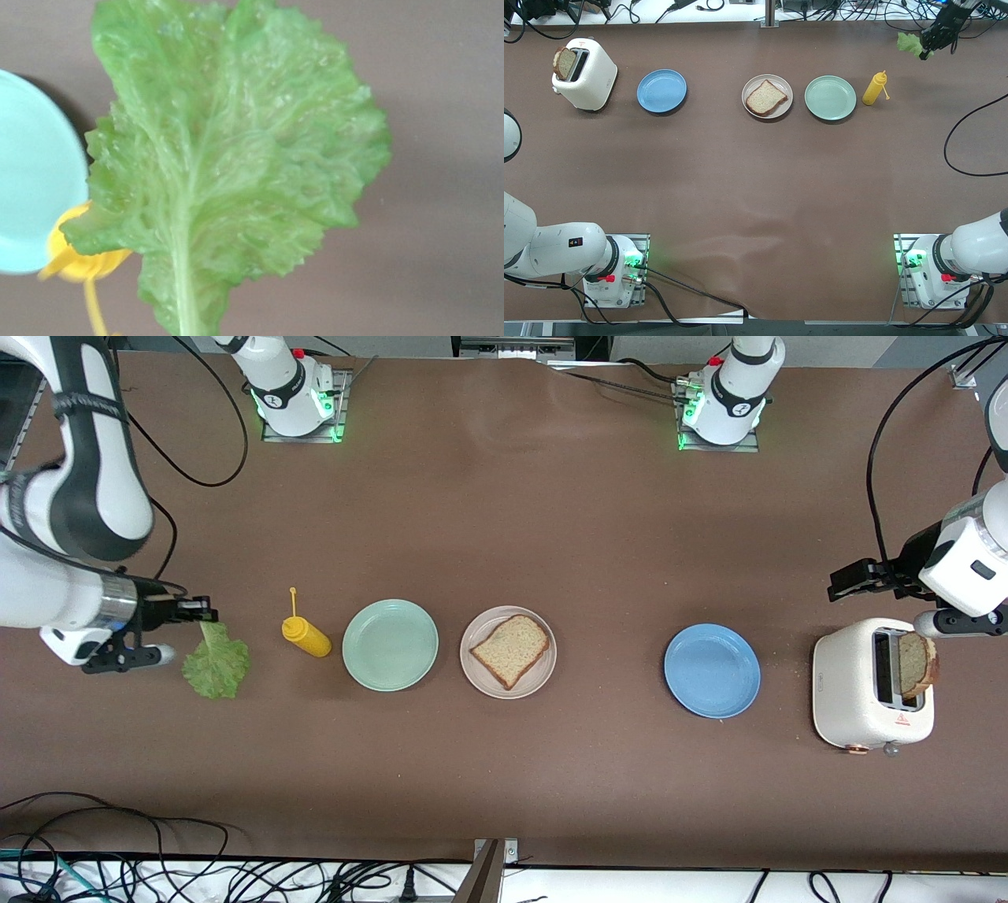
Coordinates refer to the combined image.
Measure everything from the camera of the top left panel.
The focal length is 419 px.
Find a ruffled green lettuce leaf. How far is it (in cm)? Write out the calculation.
Position in the image: (223, 168)
Opposite edges: (89, 253), (317, 23)
Size in the image = √((317 - 89)² + (253 - 23)²) = 324 px
Physical size ≈ 12.6 cm
Distance = focal length · physical size / size in the image = 419 · 12.6 / 324 = 16.3 cm
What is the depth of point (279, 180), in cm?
15.8
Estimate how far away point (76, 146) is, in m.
0.368
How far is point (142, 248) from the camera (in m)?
0.172
